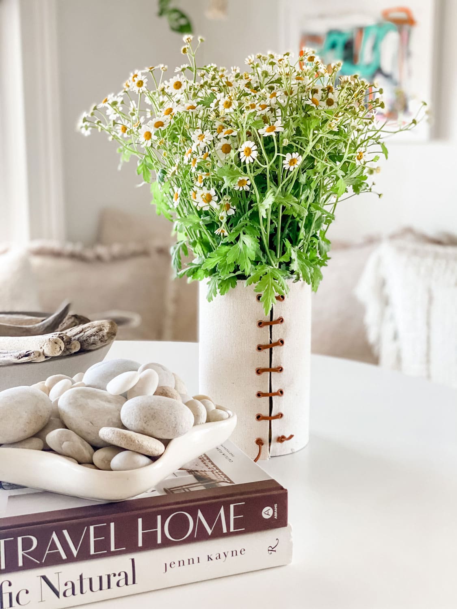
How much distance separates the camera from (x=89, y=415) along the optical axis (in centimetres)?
55

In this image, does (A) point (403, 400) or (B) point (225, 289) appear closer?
(B) point (225, 289)

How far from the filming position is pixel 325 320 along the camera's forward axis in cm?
217

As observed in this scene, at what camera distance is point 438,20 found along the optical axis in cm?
217

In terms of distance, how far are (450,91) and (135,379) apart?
6.42 feet

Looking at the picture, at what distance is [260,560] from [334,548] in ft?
0.27

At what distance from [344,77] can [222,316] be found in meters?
0.29

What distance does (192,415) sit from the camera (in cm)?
58

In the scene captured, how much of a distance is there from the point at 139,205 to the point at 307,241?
2.17m

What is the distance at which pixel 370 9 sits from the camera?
231 centimetres

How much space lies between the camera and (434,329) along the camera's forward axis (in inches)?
75.7

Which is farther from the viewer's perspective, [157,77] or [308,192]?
[157,77]

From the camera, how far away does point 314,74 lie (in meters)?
0.70

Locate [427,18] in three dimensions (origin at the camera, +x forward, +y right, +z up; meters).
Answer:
(2.17, 0.65, 0.93)

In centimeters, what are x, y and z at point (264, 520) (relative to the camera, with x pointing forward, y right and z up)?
(56, 3, -18)

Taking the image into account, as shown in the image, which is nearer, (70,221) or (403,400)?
(403,400)

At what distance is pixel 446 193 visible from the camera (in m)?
2.26

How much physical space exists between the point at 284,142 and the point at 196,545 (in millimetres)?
399

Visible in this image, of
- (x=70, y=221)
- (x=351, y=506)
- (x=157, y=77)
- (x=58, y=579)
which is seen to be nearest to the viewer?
(x=58, y=579)

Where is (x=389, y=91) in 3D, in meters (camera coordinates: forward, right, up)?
(2.33, 0.57, 0.75)

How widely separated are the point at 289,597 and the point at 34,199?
7.26 ft

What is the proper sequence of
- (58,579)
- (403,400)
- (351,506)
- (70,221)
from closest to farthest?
(58,579)
(351,506)
(403,400)
(70,221)

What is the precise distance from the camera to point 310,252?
779 millimetres
